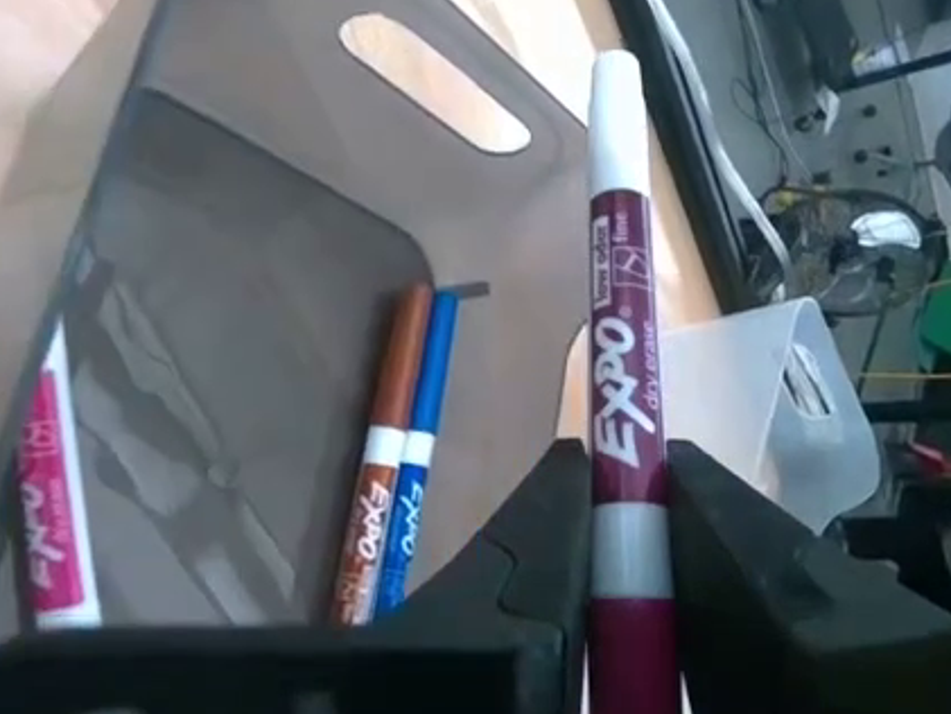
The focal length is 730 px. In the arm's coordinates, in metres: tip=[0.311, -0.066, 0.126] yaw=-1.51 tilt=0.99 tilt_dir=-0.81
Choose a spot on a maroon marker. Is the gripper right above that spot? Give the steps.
Maroon marker: at (613, 378)
Spot straight below the gripper: (234, 494)
Gap right in the image ≈ -0.012 m (measured in the arm's xy plane; from this camera angle, the point appears right of the landing spot)
Gap up in the image ≈ 0.013 m
Image right, in the arm's axes = (cos(yaw), sin(yaw)) = (cos(-1.51), sin(-1.51)) = (0.061, -0.998)
Image up, in the arm's axes = (-sin(yaw), cos(yaw)) = (0.998, 0.061)
Move = gap right × image right + gap up × image up = -0.012 × (0.061, -0.998) + 0.013 × (0.998, 0.061) = (0.012, 0.013) m
Goal = tip + move = (0.311, -0.066) + (0.012, 0.013) = (0.323, -0.053) m
Length of the move = √(0.012² + 0.013²) = 0.018 m
Lined up (within 0.02 m)? 0.018 < 0.02, so yes
